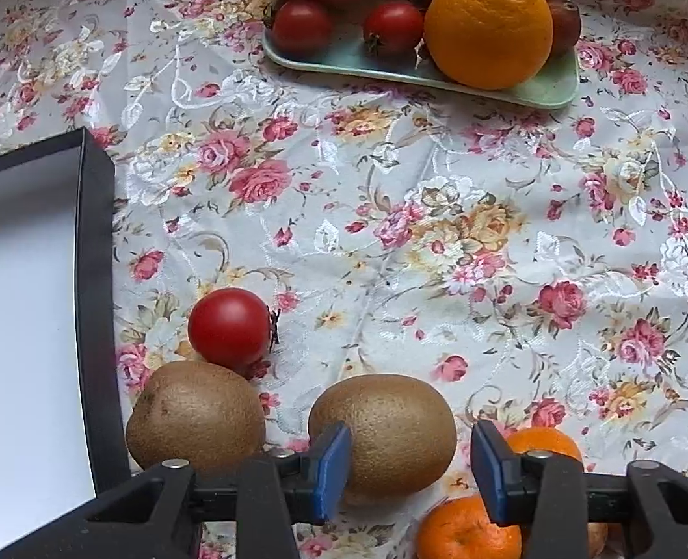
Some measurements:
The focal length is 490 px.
<question>Who's closer to the camera, the black box at (97,311) or the green tray at (547,87)?</question>
<answer>The black box</answer>
<question>Between point (263,327) and point (517,127), what's closest to the camera?</question>
<answer>Point (263,327)</answer>
<question>Which object, point (189,230) or point (482,539), has more distance to the camera?</question>
<answer>Point (189,230)</answer>
<question>Say how far point (175,116) is from the black box at (97,311). [cm]</question>
<answer>About 11.5 centimeters</answer>
